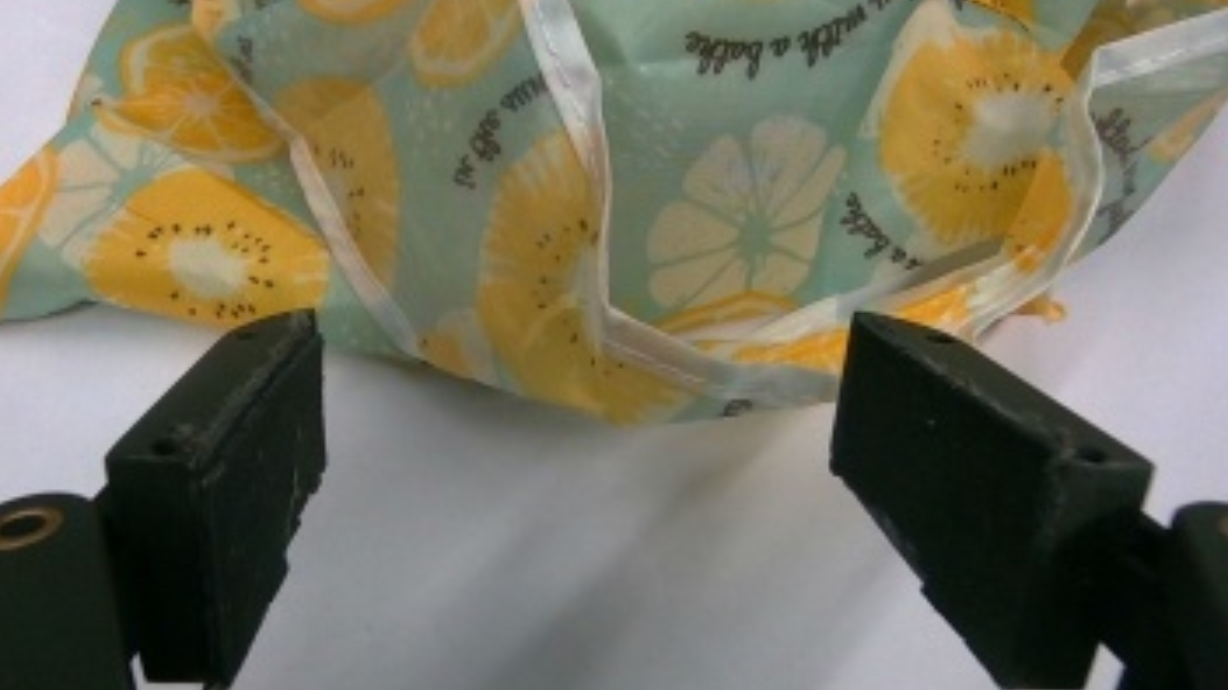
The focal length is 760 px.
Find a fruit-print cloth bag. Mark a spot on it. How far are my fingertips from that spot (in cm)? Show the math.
Where the fingertips would meet: pixel (579, 362), depth: about 11.4 cm
Fruit-print cloth bag: pixel (582, 134), depth: about 10.8 cm
Ahead = object depth - fingertip depth = 10.8 - 11.4 = -0.6 cm
Right of the fingertips: about 0.0 cm
Down from the fingertips: about -3.3 cm
Total distance = sqrt(ahead^2 + right^2 + down^2) = sqrt((-0.6)^2 + 0.0^2 + (-3.3)^2) = 3.4 cm
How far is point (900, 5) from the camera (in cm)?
11.8
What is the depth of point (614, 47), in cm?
11.3
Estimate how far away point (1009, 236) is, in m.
0.148
